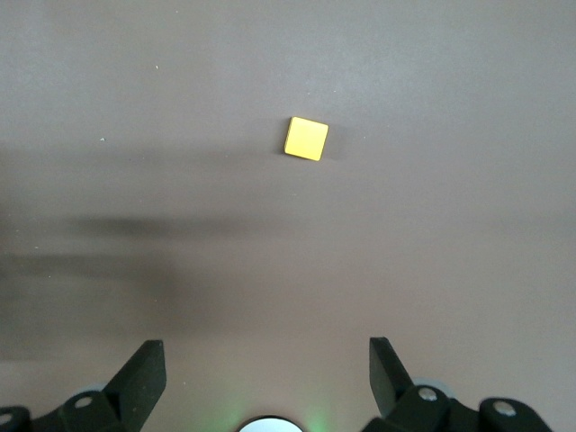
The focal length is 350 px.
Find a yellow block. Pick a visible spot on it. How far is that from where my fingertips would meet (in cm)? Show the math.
Where the fingertips would meet: at (267, 344), depth ≈ 16.4 cm
Yellow block: at (307, 134), depth ≈ 47.5 cm
Forward = object depth − fingertip depth = 47.5 − 16.4 = 31.1 cm
Right of the fingertips ≈ 3.4 cm
Down from the fingertips ≈ -17.3 cm
Total distance = √(forward² + right² + down²) = √(31.1² + 3.4² + (-17.3)²) = 35.7 cm
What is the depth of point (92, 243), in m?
0.565
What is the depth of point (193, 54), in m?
0.487
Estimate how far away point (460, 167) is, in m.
0.539
